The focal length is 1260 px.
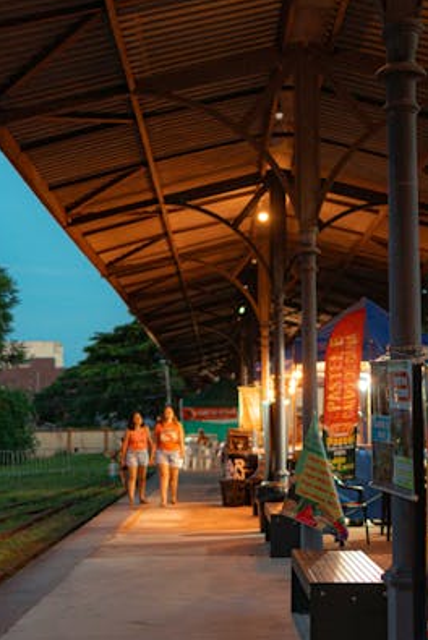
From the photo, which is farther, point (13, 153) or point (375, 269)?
point (375, 269)

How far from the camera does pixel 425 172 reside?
52.7ft

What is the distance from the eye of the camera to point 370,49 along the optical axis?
13.1 meters

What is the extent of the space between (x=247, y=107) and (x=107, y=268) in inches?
269

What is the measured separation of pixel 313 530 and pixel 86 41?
16.6ft

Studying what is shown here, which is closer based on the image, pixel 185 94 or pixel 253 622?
pixel 253 622

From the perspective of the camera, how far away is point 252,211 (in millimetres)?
21084

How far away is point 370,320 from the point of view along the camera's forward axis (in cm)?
1584

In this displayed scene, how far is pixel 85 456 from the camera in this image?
66.1 metres

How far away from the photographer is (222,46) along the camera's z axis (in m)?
12.4

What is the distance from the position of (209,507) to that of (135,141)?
33.7 ft

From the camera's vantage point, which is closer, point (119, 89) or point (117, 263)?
point (119, 89)

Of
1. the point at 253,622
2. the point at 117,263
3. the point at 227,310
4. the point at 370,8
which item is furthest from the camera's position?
the point at 227,310

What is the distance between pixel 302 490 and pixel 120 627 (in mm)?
2292

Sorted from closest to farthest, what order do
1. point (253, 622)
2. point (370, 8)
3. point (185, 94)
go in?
1. point (253, 622)
2. point (370, 8)
3. point (185, 94)

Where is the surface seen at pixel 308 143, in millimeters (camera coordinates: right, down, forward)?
(1011, -1885, 13360)

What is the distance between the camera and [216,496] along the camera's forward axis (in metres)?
27.3

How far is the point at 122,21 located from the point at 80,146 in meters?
3.32

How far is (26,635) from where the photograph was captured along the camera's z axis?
9.21 metres

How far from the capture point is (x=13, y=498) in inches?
1194

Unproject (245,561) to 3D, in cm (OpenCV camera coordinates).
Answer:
(35, 262, 1371)

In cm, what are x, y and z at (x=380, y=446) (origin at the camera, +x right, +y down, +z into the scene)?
(85, 65, 644)

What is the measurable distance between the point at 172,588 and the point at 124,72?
15.6 feet
